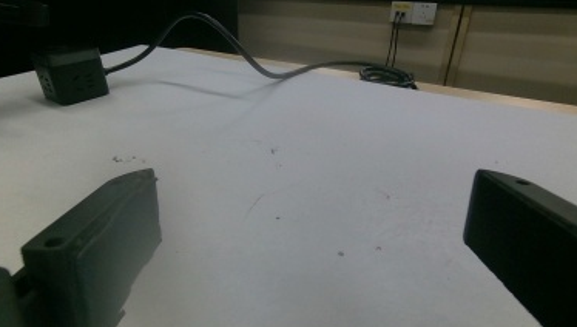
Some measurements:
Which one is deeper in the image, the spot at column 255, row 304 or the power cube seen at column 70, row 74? power cube seen at column 70, row 74
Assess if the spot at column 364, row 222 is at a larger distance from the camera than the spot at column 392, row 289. Yep.
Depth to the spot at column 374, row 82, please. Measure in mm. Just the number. 464
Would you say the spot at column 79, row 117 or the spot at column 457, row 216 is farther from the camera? spot at column 79, row 117
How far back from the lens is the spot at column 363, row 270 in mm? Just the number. 178
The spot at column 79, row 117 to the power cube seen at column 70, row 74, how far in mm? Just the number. 61
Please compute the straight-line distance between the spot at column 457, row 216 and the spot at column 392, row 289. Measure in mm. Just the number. 78
